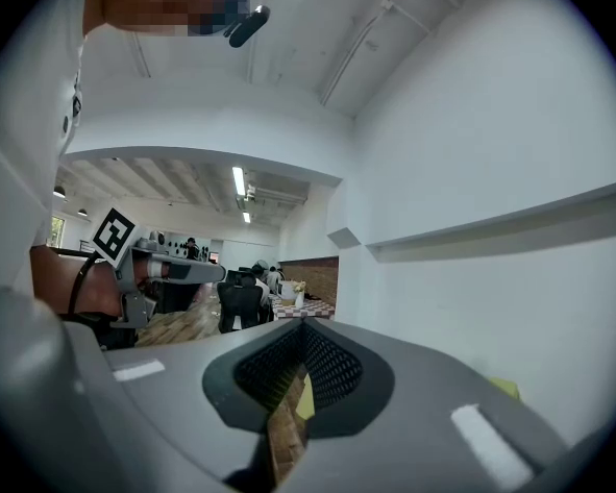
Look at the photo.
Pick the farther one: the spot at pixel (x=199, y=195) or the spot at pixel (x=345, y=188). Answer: The spot at pixel (x=199, y=195)
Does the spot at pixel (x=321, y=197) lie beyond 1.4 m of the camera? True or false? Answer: True
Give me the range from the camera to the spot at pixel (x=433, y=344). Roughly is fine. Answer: 0.7 m
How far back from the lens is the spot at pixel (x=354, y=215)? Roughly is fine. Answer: 1.4 m
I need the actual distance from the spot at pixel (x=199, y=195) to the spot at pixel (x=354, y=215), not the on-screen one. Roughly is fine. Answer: 6.0 m
